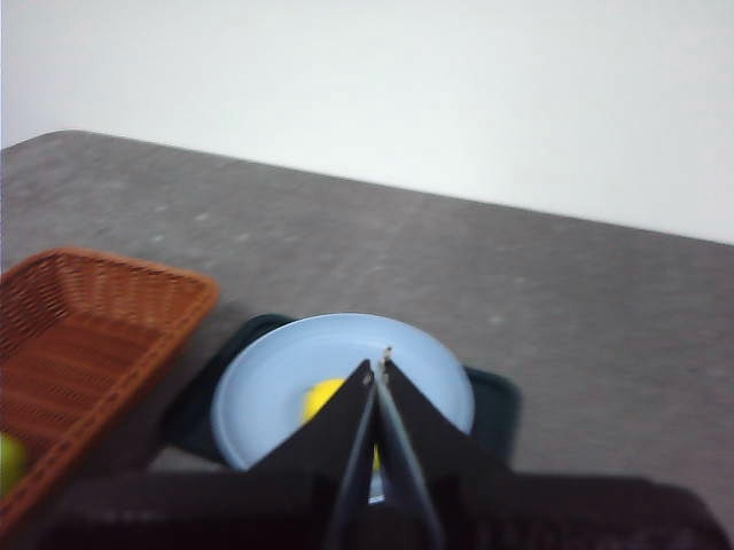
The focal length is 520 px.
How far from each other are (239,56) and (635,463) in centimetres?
73.3

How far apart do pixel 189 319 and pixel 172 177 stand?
45.4 cm

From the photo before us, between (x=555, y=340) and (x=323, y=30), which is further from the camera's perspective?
(x=323, y=30)

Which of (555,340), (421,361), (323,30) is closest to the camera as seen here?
(421,361)

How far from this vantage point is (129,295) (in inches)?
19.46

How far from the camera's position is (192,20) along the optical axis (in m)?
0.777

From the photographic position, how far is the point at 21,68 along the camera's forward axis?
916mm

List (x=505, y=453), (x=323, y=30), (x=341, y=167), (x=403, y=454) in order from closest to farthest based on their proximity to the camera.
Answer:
(x=403, y=454)
(x=505, y=453)
(x=323, y=30)
(x=341, y=167)

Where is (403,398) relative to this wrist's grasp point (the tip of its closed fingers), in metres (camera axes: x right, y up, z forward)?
(0.005, 0.004, -0.017)

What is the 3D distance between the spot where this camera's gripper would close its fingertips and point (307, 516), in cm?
6.8

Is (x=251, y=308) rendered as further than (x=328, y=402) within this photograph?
Yes

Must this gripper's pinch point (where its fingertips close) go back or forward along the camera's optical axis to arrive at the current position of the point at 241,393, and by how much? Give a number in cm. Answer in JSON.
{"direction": "forward", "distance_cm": 29.8}

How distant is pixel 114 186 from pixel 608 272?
0.698 meters

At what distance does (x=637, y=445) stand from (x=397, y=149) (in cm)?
52.1

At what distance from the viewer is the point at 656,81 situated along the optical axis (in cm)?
62.9

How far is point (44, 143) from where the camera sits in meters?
0.909

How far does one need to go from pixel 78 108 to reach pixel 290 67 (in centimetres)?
43.6

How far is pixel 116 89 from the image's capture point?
88.5 cm

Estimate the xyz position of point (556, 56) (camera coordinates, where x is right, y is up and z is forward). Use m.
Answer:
(0.225, 0.271, 0.649)

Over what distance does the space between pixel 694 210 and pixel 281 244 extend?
1.802 feet

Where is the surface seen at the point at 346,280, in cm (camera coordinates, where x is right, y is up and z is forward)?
(-3.4, -0.8, 59.4)

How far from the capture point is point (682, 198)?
69.3 cm

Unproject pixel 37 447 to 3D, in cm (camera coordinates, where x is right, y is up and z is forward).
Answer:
(-24.8, -12.8, 38.0)

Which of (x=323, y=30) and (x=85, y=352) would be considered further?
(x=323, y=30)

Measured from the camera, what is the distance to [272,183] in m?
0.806

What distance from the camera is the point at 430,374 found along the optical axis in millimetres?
446

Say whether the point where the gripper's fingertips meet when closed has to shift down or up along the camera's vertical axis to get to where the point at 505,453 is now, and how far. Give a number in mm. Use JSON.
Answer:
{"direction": "down", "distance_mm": 109}
